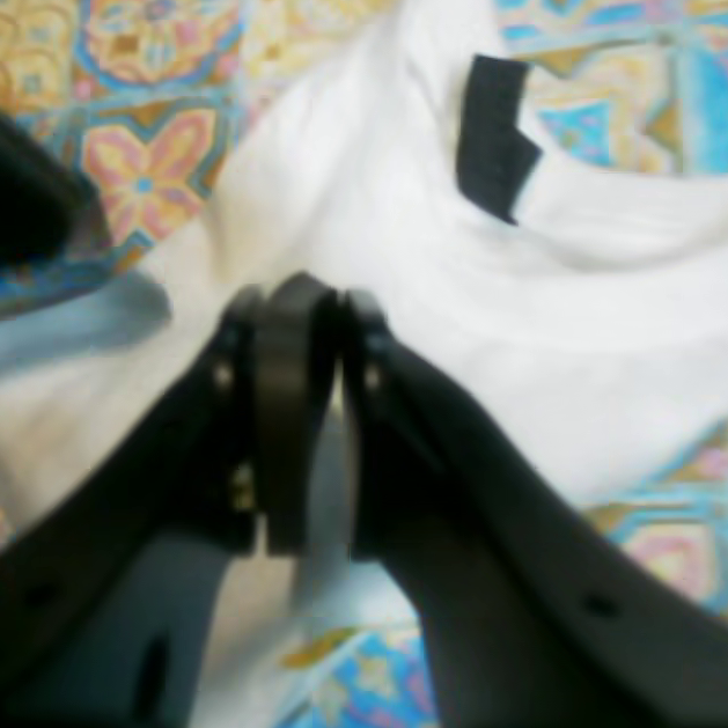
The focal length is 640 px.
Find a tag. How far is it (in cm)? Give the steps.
Location: (492, 134)
Edges: (459, 135), (536, 144)
Apparent size = √((536 - 459)² + (144 - 135)²) = 78 px
Actual size ≈ 2.9 cm
Distance from the camera = focal length · actual size / apparent size = 640 · 2.9 / 78 = 23.8 cm
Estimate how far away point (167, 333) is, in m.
0.25
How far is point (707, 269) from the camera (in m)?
0.21
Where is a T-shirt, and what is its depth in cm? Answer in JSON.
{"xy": [615, 296], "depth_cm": 21.9}
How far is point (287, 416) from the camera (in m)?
0.09
